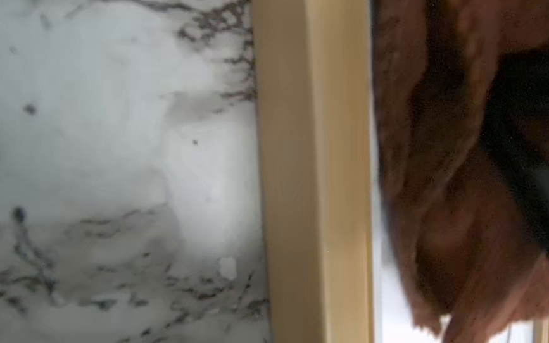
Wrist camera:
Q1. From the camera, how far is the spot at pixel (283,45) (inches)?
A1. 3.4 inches.

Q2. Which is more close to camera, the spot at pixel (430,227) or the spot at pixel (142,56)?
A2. The spot at pixel (142,56).

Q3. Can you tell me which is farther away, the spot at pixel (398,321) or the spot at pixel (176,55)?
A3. The spot at pixel (398,321).

